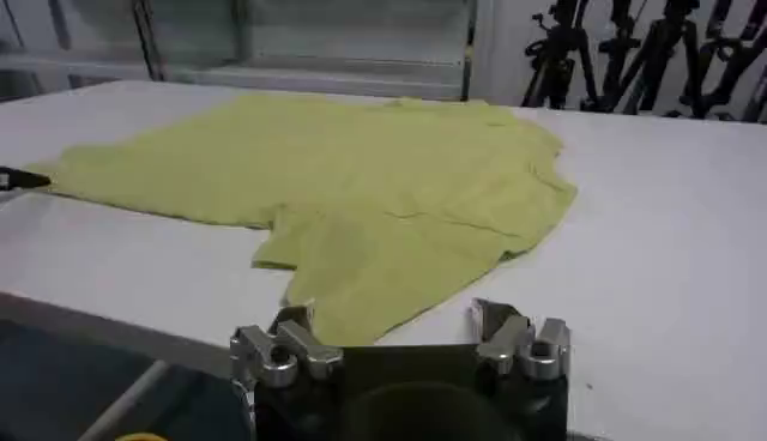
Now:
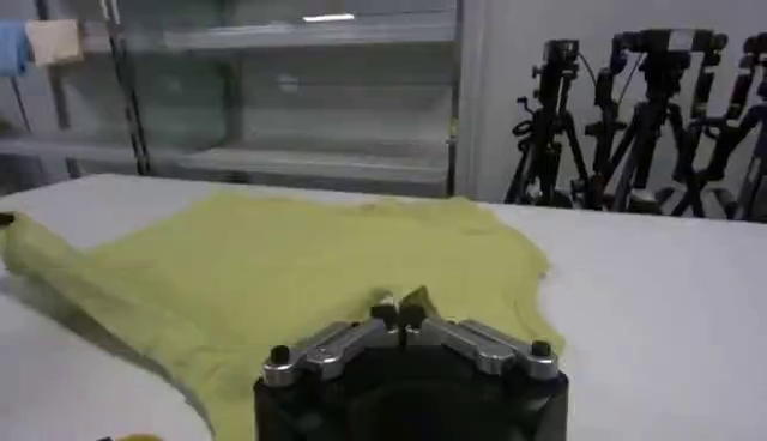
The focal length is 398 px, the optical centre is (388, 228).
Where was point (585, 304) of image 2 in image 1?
[594, 173]
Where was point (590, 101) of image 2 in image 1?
[605, 18]
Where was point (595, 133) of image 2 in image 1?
[608, 51]
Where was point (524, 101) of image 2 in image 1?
[539, 18]
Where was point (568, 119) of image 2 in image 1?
[582, 36]
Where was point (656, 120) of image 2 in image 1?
[669, 40]
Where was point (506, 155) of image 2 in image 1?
[518, 76]
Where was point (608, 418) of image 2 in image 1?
[611, 234]
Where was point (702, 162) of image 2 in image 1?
[711, 84]
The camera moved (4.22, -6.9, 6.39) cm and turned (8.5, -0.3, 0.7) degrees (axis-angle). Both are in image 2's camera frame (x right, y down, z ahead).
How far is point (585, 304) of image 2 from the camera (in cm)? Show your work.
Same point in image 1: (594, 173)
Lens distortion: small
With the camera's turn undone = (594, 173) rotated by (-8.5, 0.3, -0.7) degrees = (594, 230)
Shift in y = 230 - 304 = -74 px
Pixels from centre = 230 - 228 = 2 px
Depth = (focal length · move down - pixels from centre · move ahead) / shift = (398 · (-6.9) - 2 · 6.39) / (-74) = (-2746.2 - 12.78) / (-74) = -2758.98 / (-74) = 37.3 cm
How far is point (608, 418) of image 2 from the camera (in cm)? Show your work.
Same point in image 1: (611, 234)
Lens distortion: small
With the camera's turn undone = (611, 234) rotated by (-8.5, 0.3, -0.7) degrees = (617, 291)
Shift in y = 291 - 418 = -127 px
Pixels from centre = 291 - 228 = 63 px
Depth = (focal length · move down - pixels from centre · move ahead) / shift = (398 · (-6.9) - 63 · 6.39) / (-127) = (-2746.2 - 402.57) / (-127) = -3148.77 / (-127) = 24.8 cm
